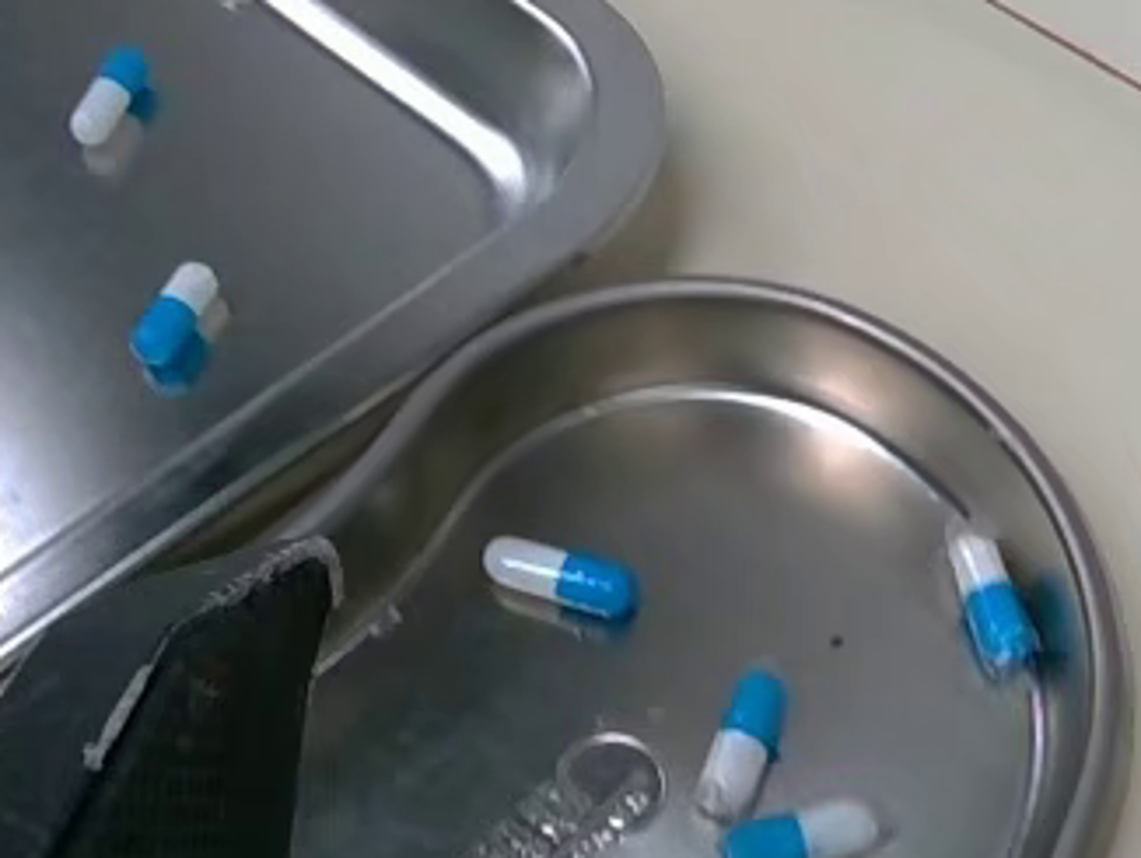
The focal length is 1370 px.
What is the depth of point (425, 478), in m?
0.198
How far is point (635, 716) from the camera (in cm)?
18.9
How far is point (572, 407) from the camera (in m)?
0.210
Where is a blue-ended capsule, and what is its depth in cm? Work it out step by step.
Position in the image: (593, 586)
Opposite edges: (484, 553), (638, 599)
Size in the image = √((638 − 484)² + (599 − 553)²) = 161 px
Actual size ≈ 2.3 cm
Depth = focal length × actual size ÷ size in the image = 1370 × 2.3 ÷ 161 = 19.6 cm
